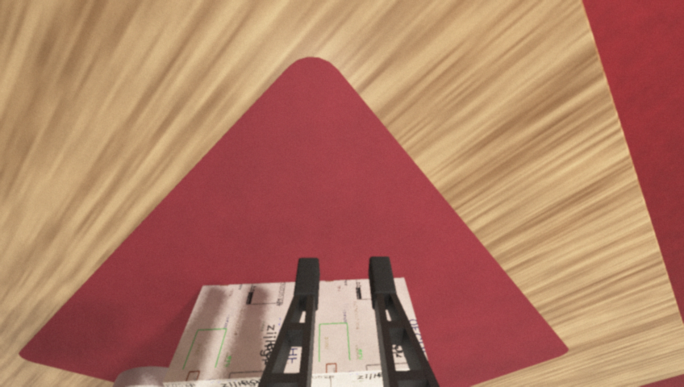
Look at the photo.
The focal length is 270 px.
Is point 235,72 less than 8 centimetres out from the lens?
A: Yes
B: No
B

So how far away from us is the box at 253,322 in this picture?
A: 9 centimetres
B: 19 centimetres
B

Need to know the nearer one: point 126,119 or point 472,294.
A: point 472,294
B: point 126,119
B

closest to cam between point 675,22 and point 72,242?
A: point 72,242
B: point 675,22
A

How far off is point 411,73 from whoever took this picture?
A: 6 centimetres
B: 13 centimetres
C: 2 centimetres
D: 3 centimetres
B

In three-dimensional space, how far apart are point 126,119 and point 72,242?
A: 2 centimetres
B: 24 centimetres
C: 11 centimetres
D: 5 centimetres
C

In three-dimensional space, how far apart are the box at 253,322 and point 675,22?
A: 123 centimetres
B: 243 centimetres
A

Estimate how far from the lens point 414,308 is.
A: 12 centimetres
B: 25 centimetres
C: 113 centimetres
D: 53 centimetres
B

